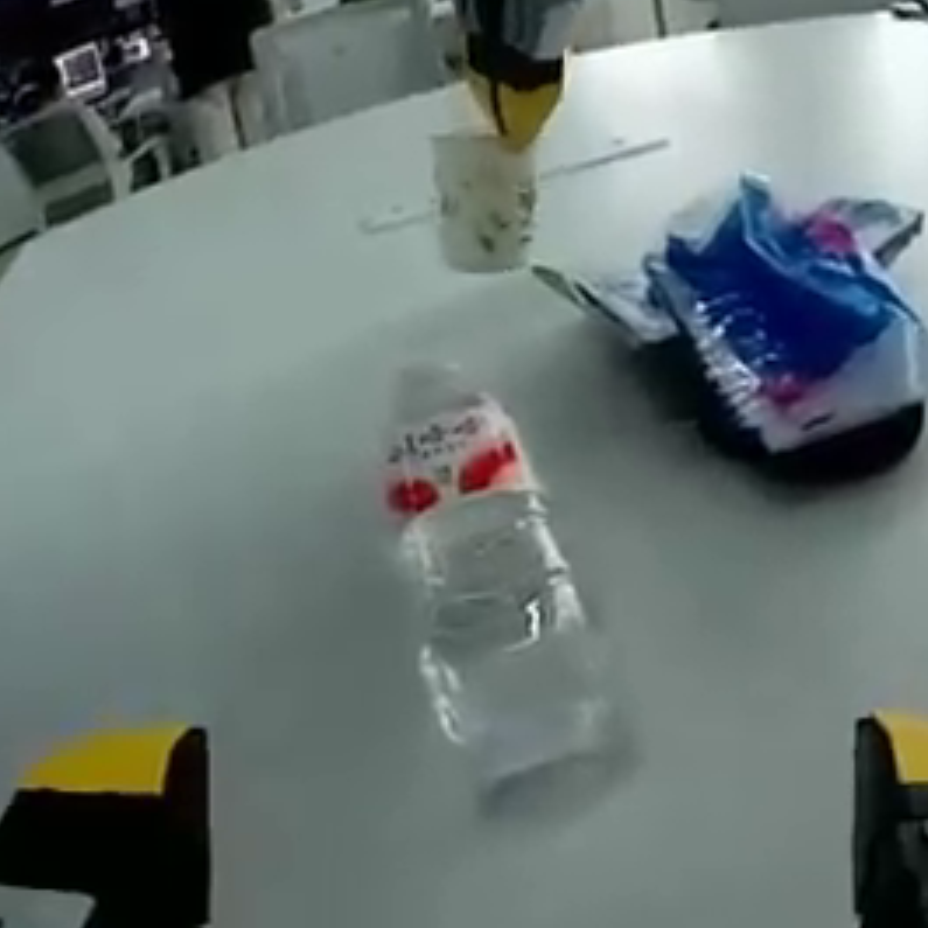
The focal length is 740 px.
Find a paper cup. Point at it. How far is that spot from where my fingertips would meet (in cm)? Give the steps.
Where the fingertips would meet: at (518, 691), depth ≈ 12.4 cm
Paper cup: at (488, 183), depth ≈ 38.9 cm
Ahead = object depth − fingertip depth = 38.9 − 12.4 = 26.5 cm
Right of the fingertips ≈ -2.2 cm
Down from the fingertips ≈ -17.1 cm
Total distance = √(ahead² + right² + down²) = √(26.5² + (-2.2)² + (-17.1)²) = 31.6 cm
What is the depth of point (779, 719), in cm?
19.8
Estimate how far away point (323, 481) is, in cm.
33.1
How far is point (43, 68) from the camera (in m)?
2.13
